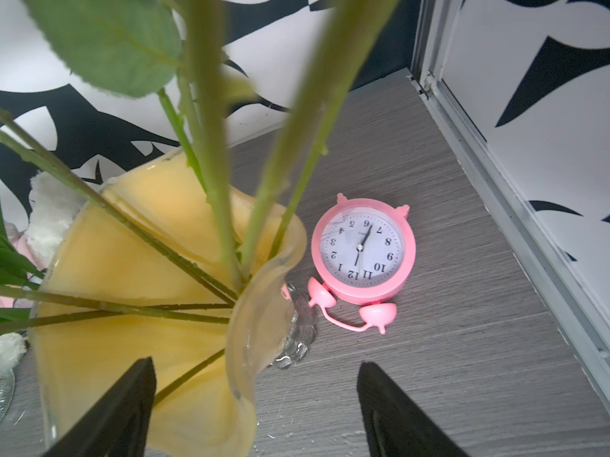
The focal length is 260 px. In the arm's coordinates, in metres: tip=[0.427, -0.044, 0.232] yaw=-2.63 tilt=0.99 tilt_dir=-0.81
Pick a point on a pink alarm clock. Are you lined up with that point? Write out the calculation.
Pink alarm clock: at (363, 252)
Going straight down, the gripper lands at: (341, 371)
Offset right in the picture ≈ 0.041 m
Offset up in the picture ≈ 0.109 m
Picture right, in the arm's axes = (cos(yaw), sin(yaw)) = (cos(-2.63), sin(-2.63)) = (-0.872, -0.490)
Picture up, in the arm's axes = (-sin(yaw), cos(yaw)) = (0.490, -0.872)
Move = offset right × picture right + offset up × picture up = 0.041 × (-0.872, -0.490) + 0.109 × (0.490, -0.872) = (0.018, -0.115) m
Goal = tip + move = (0.427, -0.044) + (0.018, -0.115) = (0.445, -0.159) m
Length of the move = √(0.018² + (-0.115)²) = 0.116 m
Lined up (within 0.02 m)? 0.116 ≥ 0.02, so no
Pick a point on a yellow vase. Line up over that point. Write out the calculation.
Yellow vase: at (133, 273)
Going straight down, the gripper lands at: (341, 371)
Offset right in the picture ≈ -0.101 m
Offset up in the picture ≈ 0.052 m
Picture right, in the arm's axes = (cos(yaw), sin(yaw)) = (cos(-2.63), sin(-2.63)) = (-0.872, -0.490)
Picture up, in the arm's axes = (-sin(yaw), cos(yaw)) = (0.490, -0.872)
Move = offset right × picture right + offset up × picture up = -0.101 × (-0.872, -0.490) + 0.052 × (0.490, -0.872) = (0.114, 0.004) m
Goal = tip + move = (0.427, -0.044) + (0.114, 0.004) = (0.541, -0.040) m
Length of the move = √(0.114² + 0.004²) = 0.114 m
Lined up already (within 0.02 m)? 0.114 ≥ 0.02, so no
